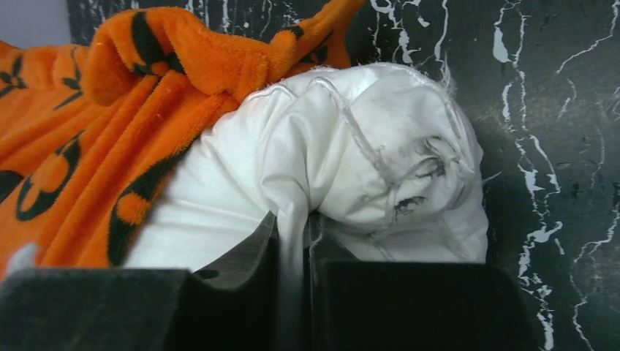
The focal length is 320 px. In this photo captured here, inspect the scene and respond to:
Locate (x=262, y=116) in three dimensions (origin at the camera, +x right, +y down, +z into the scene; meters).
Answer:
(-0.022, -0.029, 0.148)

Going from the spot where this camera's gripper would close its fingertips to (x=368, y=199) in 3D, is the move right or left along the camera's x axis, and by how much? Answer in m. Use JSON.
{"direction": "right", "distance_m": 0.031}

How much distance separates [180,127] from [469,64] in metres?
0.216

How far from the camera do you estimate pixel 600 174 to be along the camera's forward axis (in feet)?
0.671

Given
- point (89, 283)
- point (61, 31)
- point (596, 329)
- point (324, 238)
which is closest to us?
point (89, 283)

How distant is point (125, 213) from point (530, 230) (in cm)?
26.2

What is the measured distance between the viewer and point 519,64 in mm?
226

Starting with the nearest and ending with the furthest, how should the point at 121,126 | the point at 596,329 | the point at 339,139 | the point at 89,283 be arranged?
1. the point at 89,283
2. the point at 339,139
3. the point at 121,126
4. the point at 596,329

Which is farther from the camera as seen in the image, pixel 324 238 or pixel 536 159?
pixel 536 159

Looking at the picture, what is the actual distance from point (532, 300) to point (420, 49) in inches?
8.38

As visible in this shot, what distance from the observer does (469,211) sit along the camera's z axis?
0.142 m

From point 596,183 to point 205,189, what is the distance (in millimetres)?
245

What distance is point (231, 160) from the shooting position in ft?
0.501

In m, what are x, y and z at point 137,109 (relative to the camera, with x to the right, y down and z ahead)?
(-0.098, -0.039, 0.178)

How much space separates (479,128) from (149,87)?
9.10 inches

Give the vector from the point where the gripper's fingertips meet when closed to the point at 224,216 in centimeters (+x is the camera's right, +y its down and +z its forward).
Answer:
(-3.4, 0.1, 0.3)

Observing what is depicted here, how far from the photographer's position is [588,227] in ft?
0.687

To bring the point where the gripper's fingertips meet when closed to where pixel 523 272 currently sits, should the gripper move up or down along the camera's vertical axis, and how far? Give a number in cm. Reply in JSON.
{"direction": "down", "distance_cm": 5.2}

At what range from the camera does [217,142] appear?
0.526 ft

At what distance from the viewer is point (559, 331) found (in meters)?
0.221

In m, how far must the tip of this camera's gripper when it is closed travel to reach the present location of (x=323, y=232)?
0.041

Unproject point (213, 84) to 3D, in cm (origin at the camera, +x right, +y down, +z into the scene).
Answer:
(-5.1, -5.0, 16.7)

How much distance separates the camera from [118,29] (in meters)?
0.158

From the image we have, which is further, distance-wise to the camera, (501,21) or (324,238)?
(501,21)

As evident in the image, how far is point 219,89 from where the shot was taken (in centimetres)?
16.9

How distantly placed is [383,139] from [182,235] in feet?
0.342

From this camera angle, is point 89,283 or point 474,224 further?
point 474,224
